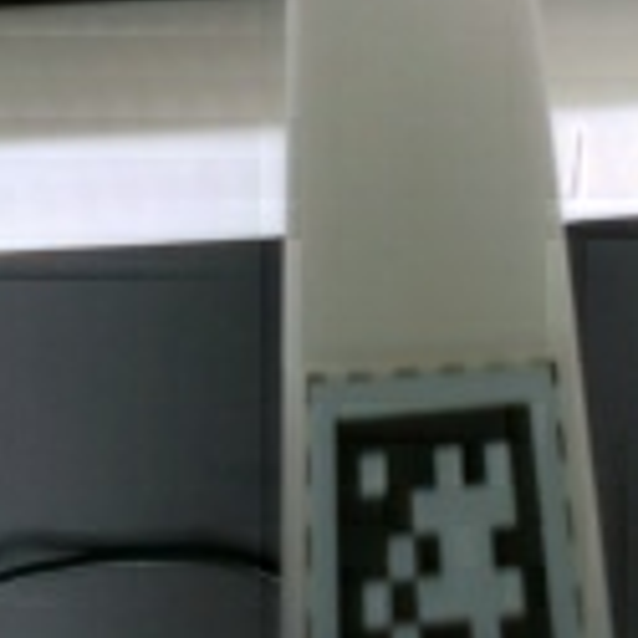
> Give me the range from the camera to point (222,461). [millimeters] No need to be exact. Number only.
298
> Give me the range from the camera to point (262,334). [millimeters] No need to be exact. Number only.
267
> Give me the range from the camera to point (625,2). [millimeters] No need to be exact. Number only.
189
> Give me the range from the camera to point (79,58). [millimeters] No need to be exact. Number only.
204
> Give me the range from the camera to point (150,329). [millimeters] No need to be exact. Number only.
269
